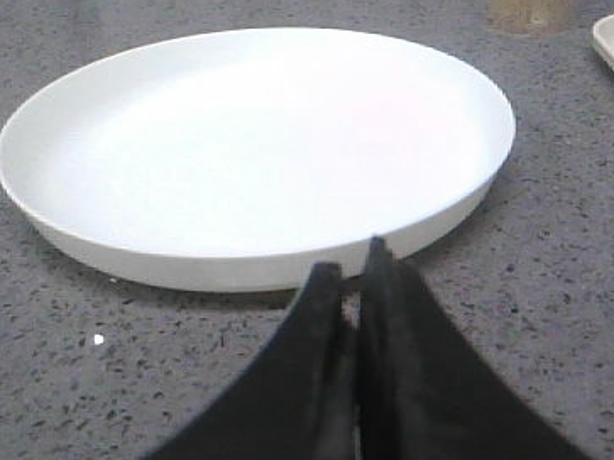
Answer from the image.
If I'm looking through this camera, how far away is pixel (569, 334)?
Roughly 0.224 m.

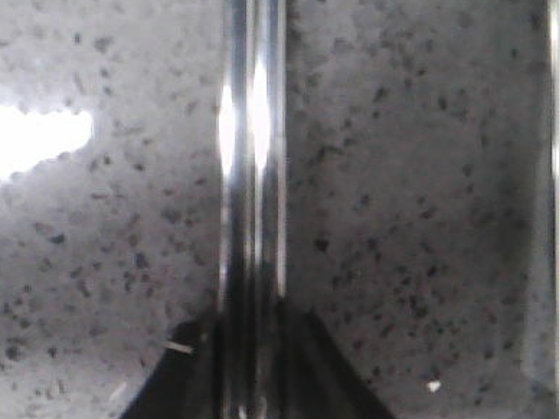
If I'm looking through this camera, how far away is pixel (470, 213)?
Roughly 0.123 m.

